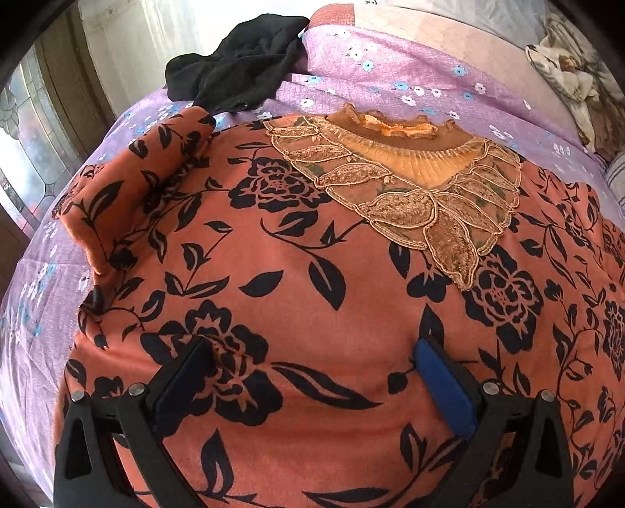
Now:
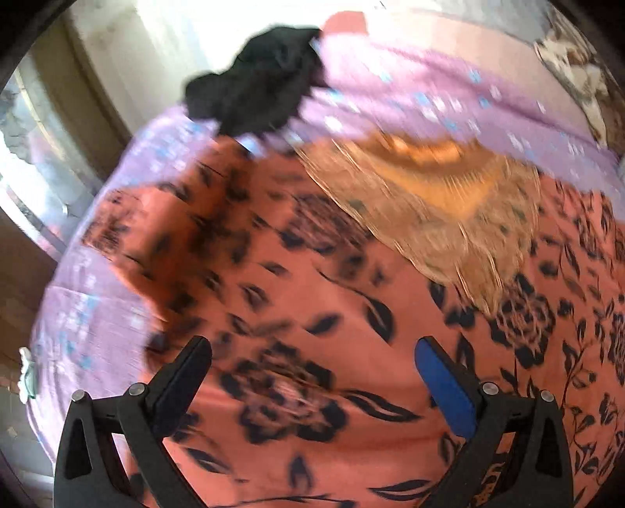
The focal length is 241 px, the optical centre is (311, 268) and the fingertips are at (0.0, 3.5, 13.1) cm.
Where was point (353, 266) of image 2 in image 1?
[303, 224]
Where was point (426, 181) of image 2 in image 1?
[395, 153]
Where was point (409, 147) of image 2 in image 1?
[381, 123]
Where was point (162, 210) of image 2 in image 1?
[119, 164]
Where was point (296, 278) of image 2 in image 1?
[240, 236]
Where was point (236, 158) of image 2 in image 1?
[201, 124]
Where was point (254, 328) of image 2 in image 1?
[188, 288]
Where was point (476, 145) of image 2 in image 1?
[453, 127]
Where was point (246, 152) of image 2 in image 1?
[213, 123]
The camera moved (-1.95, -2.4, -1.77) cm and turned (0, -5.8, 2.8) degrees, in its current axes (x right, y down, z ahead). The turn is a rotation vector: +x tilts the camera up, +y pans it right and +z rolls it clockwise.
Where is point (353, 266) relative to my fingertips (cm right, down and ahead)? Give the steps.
In image 1: (303, 224)
Lens distortion: small
Without the rotation = (303, 224) rotated by (0, 5.8, -2.8) degrees = (325, 224)
Disparity in y = 224 - 266 = -42 px
Pixels from centre = 224 - 268 = -44 px
Depth = (focal length * move down - pixels from centre * move ahead) / disparity = (241 * (-2.4) - (-44) * (-1.77)) / (-42) = (-578.4 - 77.88) / (-42) = -656.28 / (-42) = 15.6 cm
Right of the camera = (x - centre x) * depth / focal length = (353 - 311) * 15.6 / 241 = 2.7 cm
Down from the camera = (y - centre y) * depth / focal length = (266 - 268) * 15.6 / 241 = -0.1 cm
Offset = (right, down, depth) - fingertips = (2.7, -0.1, 15.6) - (0.0, 3.5, 13.1) = (2.7, -3.6, 2.5) cm
Would closing now pinch that exact spot? no
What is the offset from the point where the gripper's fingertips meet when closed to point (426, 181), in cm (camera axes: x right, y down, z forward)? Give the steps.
In image 1: (395, 153)
Lens distortion: too large to triangulate
Estimated depth ~ 18.7 cm
Right of the camera ~ 10.2 cm
Down from the camera ~ -7.8 cm
Offset = (right, down, depth) - fingertips = (10.2, -7.8, 18.7) - (0.0, 3.5, 13.1) = (10.2, -11.3, 5.6) cm
Would closing now pinch that exact spot? no
